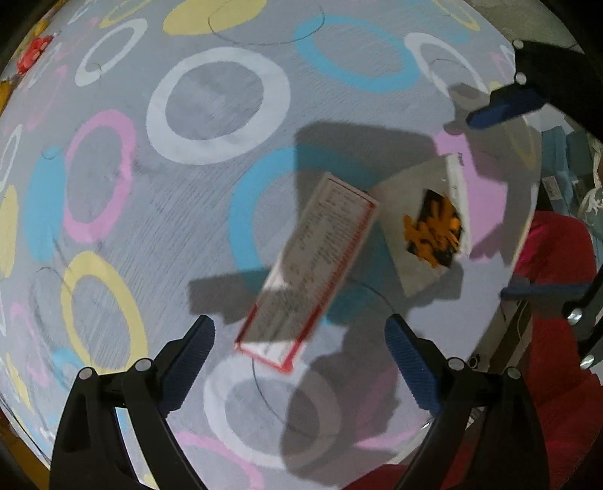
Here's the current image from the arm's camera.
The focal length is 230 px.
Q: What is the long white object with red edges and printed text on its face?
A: It is a narrow cardboard box.
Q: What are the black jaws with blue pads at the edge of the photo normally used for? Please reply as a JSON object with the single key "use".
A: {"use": "gripping and holding objects"}
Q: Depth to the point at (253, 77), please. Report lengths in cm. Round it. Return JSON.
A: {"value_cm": 13}
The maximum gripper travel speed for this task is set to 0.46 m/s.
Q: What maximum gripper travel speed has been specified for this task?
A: 0.46 m/s
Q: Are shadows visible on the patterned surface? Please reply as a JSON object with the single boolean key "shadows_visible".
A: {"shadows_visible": true}
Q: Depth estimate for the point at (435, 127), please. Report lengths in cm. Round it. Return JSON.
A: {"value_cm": 14}
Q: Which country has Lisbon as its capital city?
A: Portugal
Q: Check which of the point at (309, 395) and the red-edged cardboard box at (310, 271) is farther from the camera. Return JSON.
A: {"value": "point at (309, 395)"}
